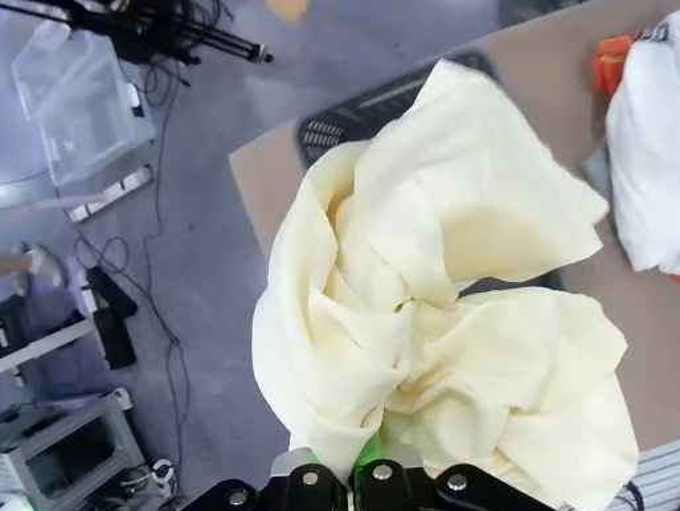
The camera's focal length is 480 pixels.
Need depth of pixel (655, 20) from the camera. Give it in meters. No need to be exact.
0.5 m.

What's the distance to pixel (386, 46) from the camera position?
Options: 1.4 m | 0.9 m
1.4 m

Next: pixel (64, 278) or the yellow garment @ (435, 327), which is closer to the camera?
Options: pixel (64, 278) | the yellow garment @ (435, 327)
the yellow garment @ (435, 327)

